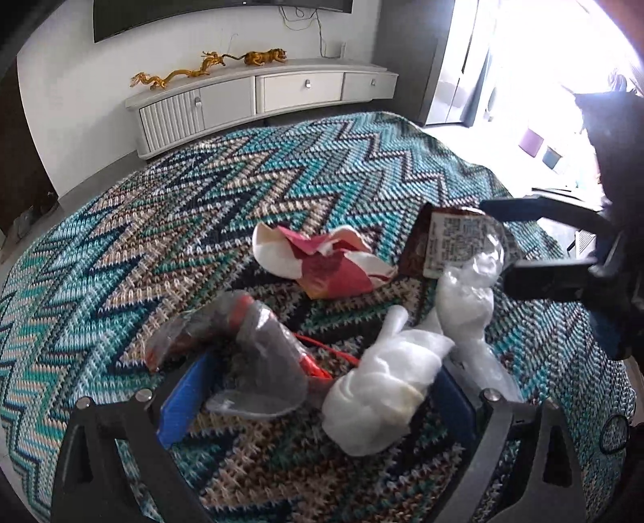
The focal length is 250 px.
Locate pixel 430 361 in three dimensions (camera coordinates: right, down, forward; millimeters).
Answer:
(41, 37, 81)

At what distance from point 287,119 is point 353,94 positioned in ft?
1.647

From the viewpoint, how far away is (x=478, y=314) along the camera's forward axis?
101 mm

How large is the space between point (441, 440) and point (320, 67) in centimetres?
159.6

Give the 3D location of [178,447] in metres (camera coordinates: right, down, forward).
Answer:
(-0.065, 0.084, 0.074)

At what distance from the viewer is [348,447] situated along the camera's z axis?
73mm

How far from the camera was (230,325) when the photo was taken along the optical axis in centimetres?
9.5

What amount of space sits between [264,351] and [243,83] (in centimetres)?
129.5

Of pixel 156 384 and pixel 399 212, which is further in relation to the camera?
pixel 399 212

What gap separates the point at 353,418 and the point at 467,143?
227.2 cm

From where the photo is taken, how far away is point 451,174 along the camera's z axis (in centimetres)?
22.8

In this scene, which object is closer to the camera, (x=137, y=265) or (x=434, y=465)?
(x=434, y=465)

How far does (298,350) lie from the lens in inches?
3.63

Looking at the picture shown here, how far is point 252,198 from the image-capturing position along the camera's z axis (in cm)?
17.2

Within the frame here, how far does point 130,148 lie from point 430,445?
62.47 inches

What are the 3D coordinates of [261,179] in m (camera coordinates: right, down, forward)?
(-0.048, -0.066, 0.188)

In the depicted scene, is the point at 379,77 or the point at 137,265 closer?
the point at 137,265

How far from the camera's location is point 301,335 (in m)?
0.116

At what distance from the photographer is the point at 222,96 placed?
3.037ft

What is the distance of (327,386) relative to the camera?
86 mm

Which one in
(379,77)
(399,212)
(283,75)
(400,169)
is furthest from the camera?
(379,77)

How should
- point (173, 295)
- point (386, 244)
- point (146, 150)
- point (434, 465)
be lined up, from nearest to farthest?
point (434, 465)
point (173, 295)
point (386, 244)
point (146, 150)

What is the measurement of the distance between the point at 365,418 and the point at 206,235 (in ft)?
0.452
